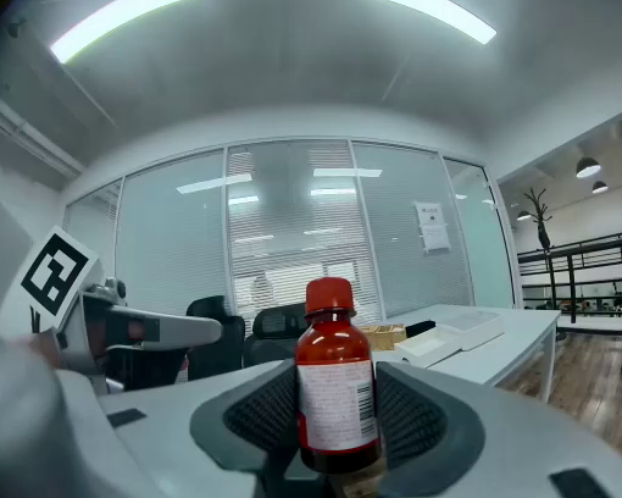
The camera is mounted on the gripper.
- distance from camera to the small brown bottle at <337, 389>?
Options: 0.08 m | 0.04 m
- 0.08 m
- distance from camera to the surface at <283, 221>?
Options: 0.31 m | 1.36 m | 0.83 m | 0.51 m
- 1.36 m
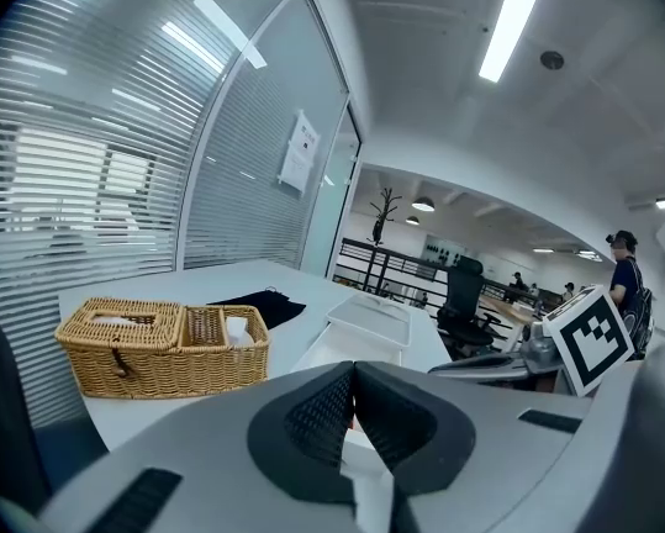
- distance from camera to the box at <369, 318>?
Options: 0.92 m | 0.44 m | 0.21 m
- 0.44 m
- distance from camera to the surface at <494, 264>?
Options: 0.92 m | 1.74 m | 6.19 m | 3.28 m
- 3.28 m
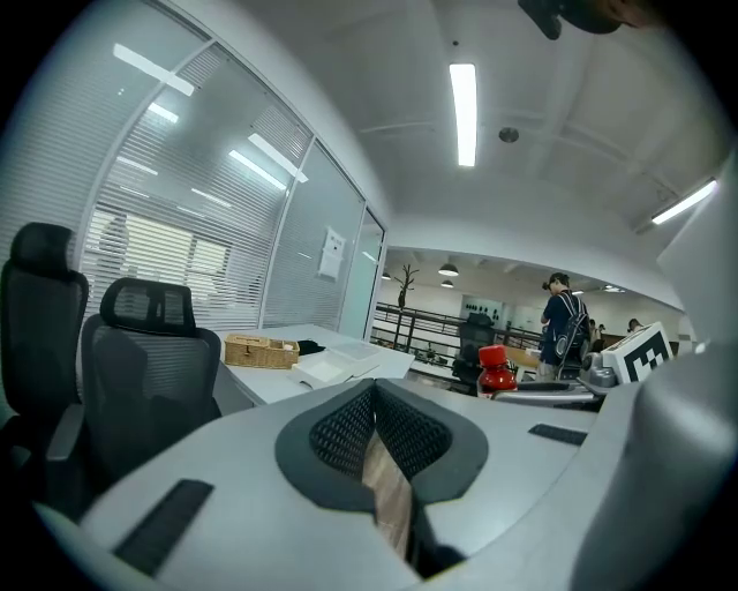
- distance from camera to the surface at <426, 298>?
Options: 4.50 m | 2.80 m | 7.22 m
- 4.50 m
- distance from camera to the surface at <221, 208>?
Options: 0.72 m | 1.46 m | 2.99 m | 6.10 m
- 0.72 m
